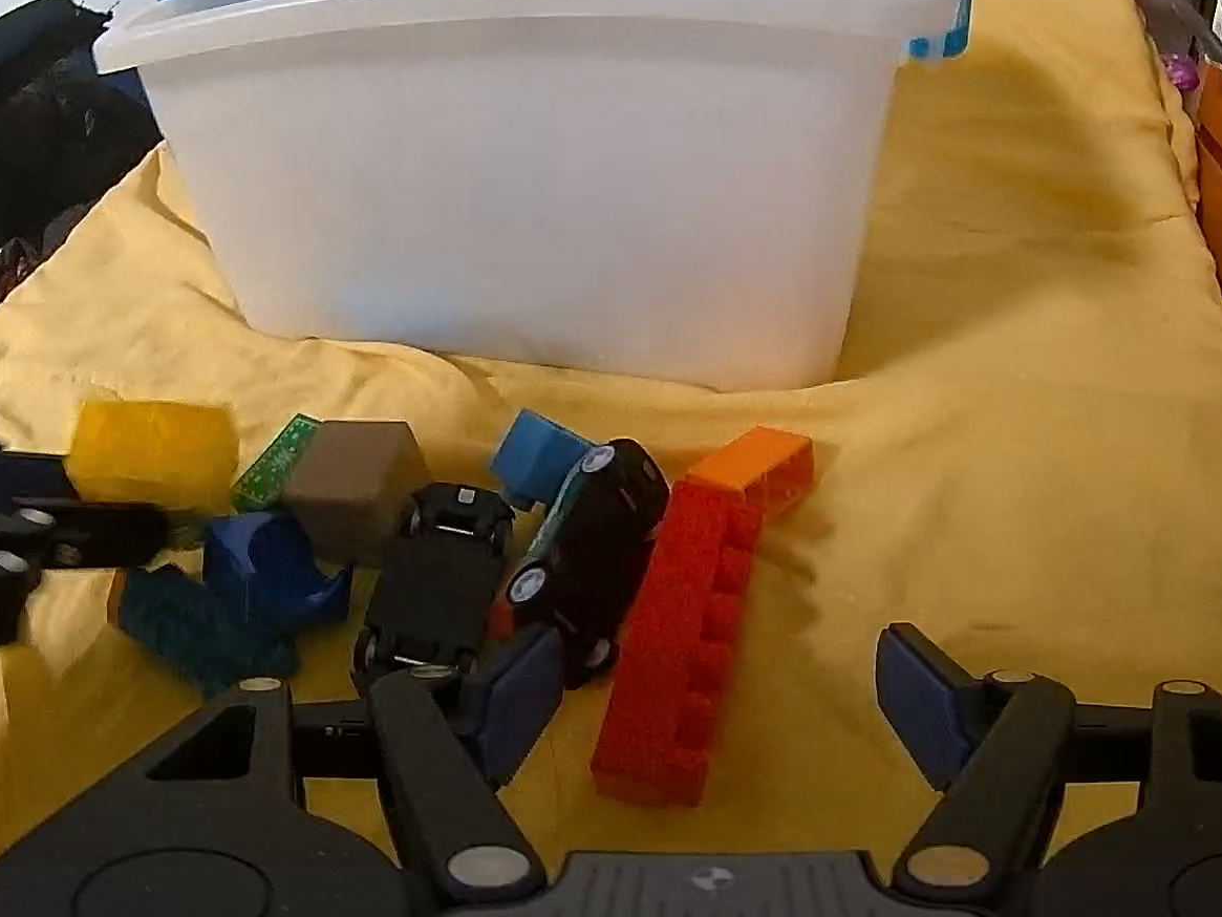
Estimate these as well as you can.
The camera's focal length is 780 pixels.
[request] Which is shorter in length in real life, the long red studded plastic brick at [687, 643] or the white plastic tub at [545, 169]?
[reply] long red studded plastic brick
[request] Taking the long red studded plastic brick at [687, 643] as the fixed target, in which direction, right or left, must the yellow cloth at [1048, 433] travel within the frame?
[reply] left
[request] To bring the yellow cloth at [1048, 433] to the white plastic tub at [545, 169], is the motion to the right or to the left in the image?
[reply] left
